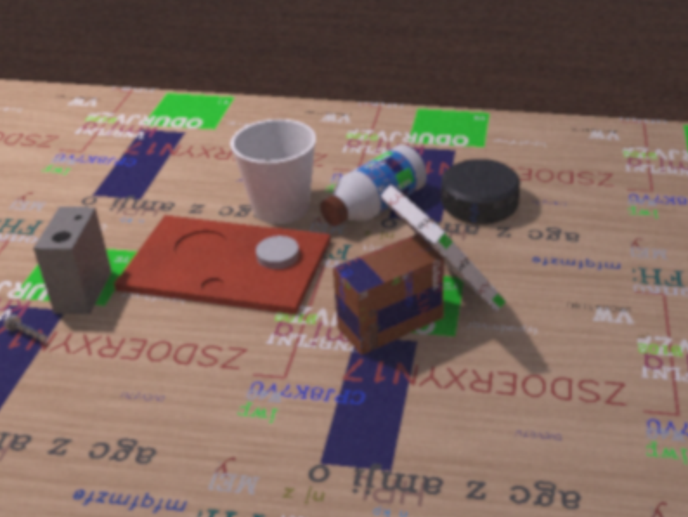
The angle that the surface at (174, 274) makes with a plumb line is 90°.
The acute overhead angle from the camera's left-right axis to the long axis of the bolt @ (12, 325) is 34°.
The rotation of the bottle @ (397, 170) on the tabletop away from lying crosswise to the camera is 44°.
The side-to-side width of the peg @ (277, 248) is 4.1 cm.
